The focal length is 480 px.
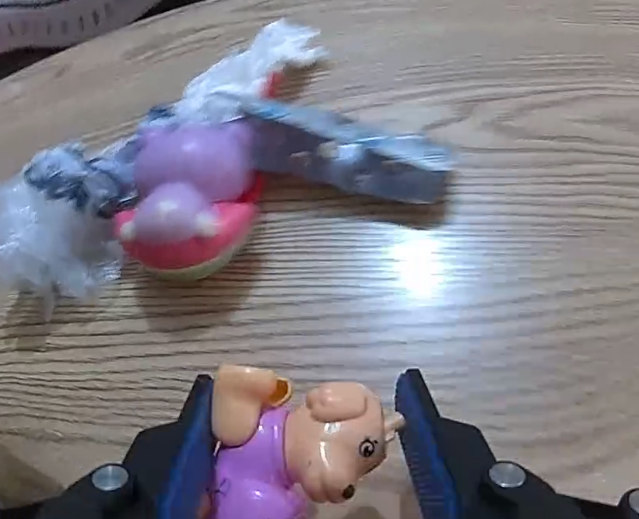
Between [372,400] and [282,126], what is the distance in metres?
0.135

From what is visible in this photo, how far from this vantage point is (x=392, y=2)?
11.88 inches

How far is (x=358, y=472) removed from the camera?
9.9cm

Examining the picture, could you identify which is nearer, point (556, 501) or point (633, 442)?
point (556, 501)

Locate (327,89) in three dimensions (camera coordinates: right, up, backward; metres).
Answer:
(0.005, 0.097, -0.261)

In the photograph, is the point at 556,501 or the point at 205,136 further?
the point at 205,136

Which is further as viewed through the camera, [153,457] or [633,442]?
[633,442]

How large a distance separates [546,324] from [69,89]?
1.249ft

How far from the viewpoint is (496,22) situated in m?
0.269

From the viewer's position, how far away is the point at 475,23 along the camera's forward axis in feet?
0.892

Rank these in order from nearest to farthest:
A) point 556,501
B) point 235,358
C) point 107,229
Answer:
1. point 556,501
2. point 235,358
3. point 107,229

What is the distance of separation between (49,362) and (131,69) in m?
0.234

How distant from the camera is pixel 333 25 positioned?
298 millimetres

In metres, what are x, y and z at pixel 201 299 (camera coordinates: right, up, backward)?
(-0.051, -0.017, -0.204)

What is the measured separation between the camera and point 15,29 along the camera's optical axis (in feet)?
2.304

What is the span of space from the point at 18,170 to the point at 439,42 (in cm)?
30.4

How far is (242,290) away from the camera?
0.201 metres

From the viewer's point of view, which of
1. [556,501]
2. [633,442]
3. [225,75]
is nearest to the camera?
[556,501]

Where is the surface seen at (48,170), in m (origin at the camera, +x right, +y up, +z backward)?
(-0.128, 0.043, -0.198)

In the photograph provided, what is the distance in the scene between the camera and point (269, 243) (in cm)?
21.1

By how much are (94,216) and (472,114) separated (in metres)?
0.192

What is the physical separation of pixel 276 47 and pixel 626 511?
0.870 ft

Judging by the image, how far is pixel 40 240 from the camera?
19.6cm
